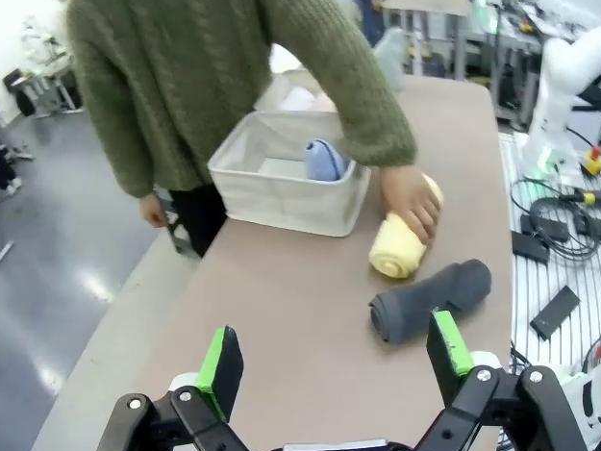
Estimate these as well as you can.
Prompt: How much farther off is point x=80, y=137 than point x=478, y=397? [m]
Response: Roughly 3.13 meters.

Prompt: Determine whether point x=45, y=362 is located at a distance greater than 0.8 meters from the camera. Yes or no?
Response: Yes.

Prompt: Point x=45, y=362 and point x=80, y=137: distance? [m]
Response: Roughly 2.63 meters.

